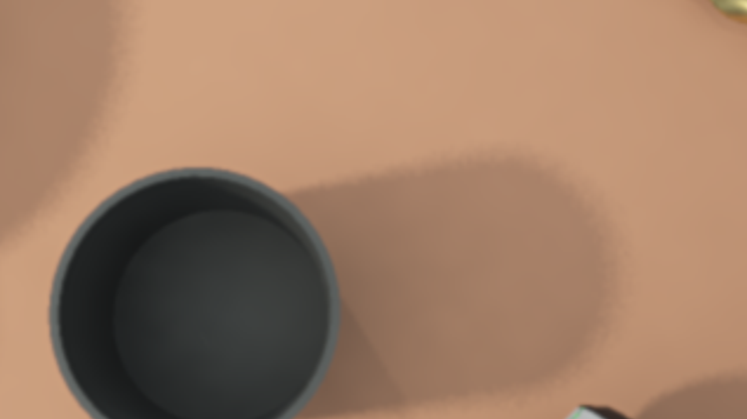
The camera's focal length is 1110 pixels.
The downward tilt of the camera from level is 83 deg.
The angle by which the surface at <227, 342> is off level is 0 deg.
